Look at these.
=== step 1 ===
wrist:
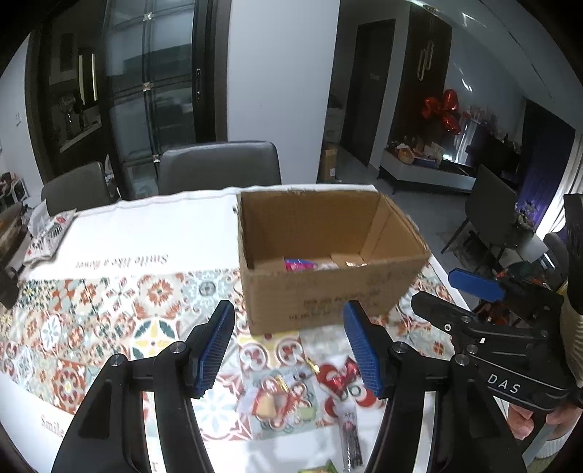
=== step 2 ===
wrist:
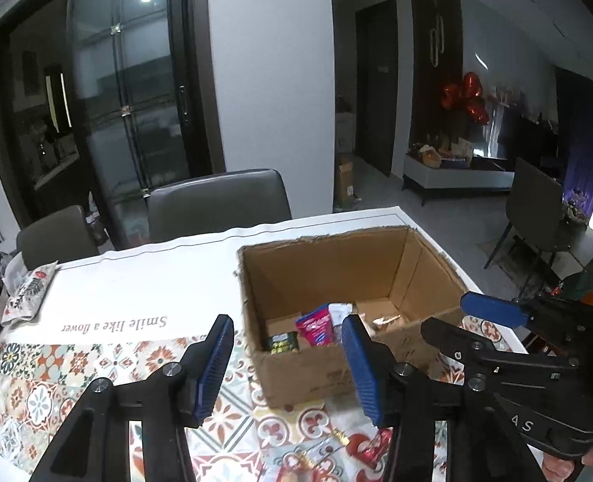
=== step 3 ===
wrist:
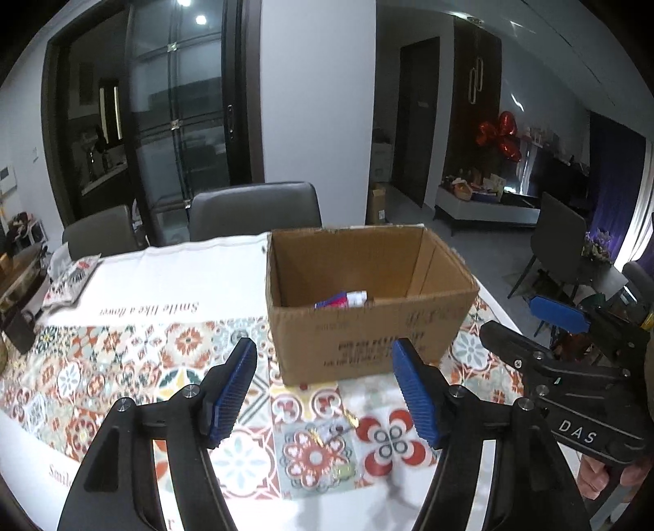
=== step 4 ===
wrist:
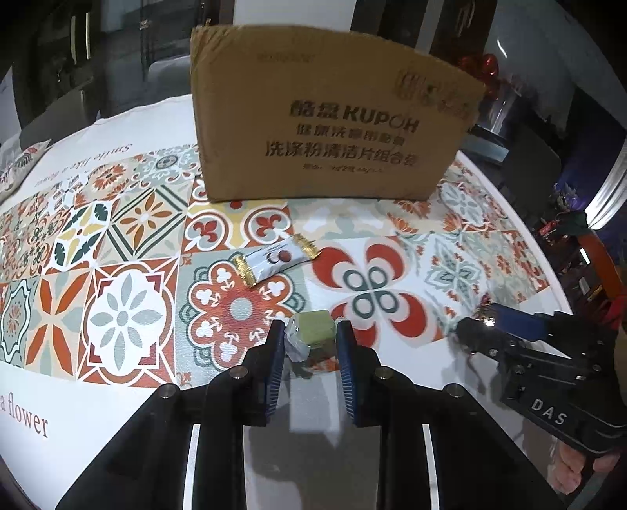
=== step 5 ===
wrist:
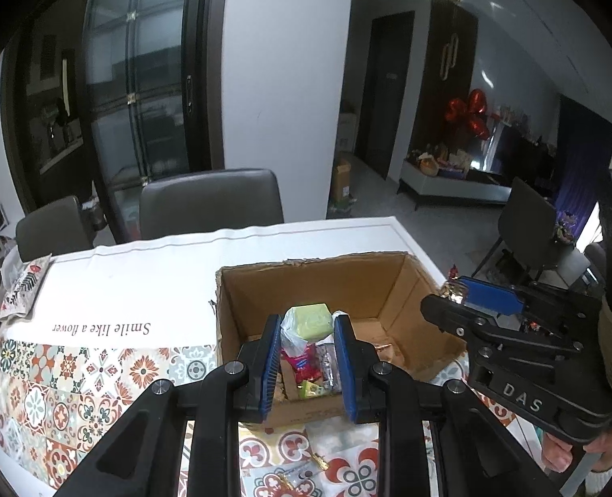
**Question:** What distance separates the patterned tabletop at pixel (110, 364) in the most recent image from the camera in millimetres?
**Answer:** 270 mm

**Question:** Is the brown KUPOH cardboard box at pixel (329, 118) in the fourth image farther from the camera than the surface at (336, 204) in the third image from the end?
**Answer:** no

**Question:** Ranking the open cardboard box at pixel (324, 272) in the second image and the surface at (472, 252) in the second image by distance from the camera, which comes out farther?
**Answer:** the surface at (472, 252) in the second image

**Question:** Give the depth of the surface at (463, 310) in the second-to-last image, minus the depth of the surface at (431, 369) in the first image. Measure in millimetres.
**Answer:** 106 mm

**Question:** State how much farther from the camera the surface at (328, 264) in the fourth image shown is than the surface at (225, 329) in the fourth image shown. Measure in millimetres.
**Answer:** 38 mm

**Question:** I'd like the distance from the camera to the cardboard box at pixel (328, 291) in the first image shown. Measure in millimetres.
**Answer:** 239 mm

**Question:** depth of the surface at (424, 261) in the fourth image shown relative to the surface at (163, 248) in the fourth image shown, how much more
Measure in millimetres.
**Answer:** 27 mm

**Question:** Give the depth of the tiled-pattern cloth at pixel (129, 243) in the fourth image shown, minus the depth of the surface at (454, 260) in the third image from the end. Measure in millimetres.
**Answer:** -127 mm

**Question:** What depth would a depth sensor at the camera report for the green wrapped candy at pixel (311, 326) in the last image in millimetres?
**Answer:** 118 mm

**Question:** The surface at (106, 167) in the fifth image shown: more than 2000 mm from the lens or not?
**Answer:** no

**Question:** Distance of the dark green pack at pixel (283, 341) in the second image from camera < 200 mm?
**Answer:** no

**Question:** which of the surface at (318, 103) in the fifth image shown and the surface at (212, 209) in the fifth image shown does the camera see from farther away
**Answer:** the surface at (318, 103) in the fifth image shown

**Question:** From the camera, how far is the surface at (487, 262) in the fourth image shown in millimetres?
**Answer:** 206 mm

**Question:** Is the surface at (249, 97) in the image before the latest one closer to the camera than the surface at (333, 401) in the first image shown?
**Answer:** yes

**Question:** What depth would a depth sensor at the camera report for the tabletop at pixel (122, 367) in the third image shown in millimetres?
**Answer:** 298 mm

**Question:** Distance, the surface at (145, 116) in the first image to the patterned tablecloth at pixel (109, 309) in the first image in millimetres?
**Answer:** 1293 mm

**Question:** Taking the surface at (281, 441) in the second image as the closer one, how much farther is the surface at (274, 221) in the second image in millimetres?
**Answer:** 415 mm

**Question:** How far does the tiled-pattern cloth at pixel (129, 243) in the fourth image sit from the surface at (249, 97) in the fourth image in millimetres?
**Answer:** 151 mm

